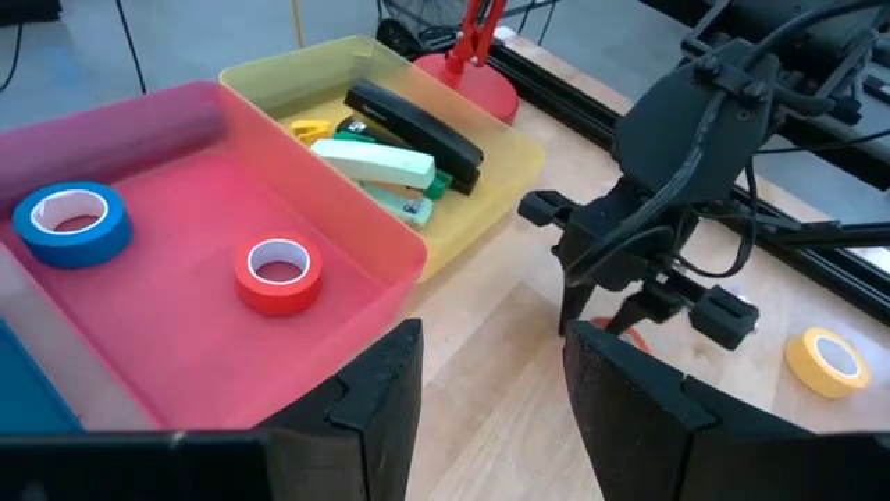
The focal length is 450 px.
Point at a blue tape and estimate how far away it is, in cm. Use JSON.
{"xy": [71, 221], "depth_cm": 32.4}
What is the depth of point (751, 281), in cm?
49.3
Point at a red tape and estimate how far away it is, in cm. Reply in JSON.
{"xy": [278, 273], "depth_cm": 34.5}
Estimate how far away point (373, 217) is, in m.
0.335
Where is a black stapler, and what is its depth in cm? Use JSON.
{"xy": [413, 128], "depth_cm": 43.6}
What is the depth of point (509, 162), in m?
0.463
